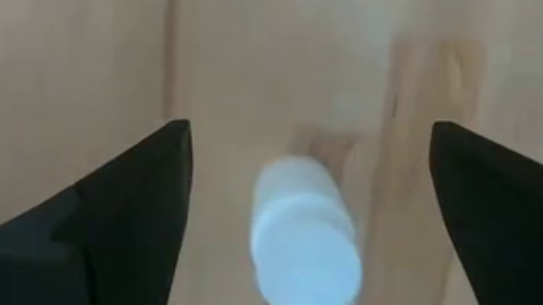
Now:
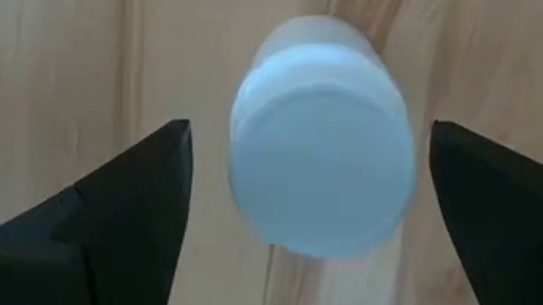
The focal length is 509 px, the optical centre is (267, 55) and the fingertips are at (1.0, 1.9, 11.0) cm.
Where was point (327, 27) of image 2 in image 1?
[304, 168]
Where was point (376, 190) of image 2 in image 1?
[338, 285]
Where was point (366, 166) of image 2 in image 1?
[332, 271]
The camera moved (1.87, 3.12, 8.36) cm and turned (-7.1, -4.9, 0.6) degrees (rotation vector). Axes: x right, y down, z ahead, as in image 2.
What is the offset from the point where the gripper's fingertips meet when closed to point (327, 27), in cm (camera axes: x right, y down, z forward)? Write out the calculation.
In image 1: (304, 168)
Lens distortion: small
Without the rotation = (304, 168) rotated by (7.1, 4.9, -0.6) degrees = (348, 103)
Parallax in y = 103 - 27 = 76 px
Pixels from centre = 103 - 55 = 48 px
Depth = (focal length * move down - pixels from centre * move ahead) / parallax = (509 * 3.12 - 48 * 8.36) / 76 = (1588.08 - 401.28) / 76 = 1186.8 / 76 = 15.6 cm
Right of the camera = (x - centre x) * depth / focal length = (327 - 267) * 15.6 / 509 = 1.8 cm
Down from the camera = (y - centre y) * depth / focal length = (27 - 55) * 15.6 / 509 = -0.9 cm
Offset = (right, down, depth) - fingertips = (1.8, -0.9, 15.6) - (1.0, 1.9, 11.0) = (0.8, -2.8, 4.6) cm
Would the fingertips close on that exact spot? no
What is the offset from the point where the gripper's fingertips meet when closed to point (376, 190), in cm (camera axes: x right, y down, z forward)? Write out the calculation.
In image 1: (338, 285)
Lens distortion: small, but there's too little parallax to triangulate reliably
Depth: about 10.4 cm
Right of the camera = (x - centre x) * depth / focal length = (376 - 267) * 10.4 / 509 = 2.2 cm
Down from the camera = (y - centre y) * depth / focal length = (190 - 55) * 10.4 / 509 = 2.8 cm
Offset = (right, down, depth) - fingertips = (2.2, 2.8, 10.4) - (1.0, 1.9, 11.0) = (1.2, 0.9, -0.6) cm
Would the fingertips close on that exact spot? yes
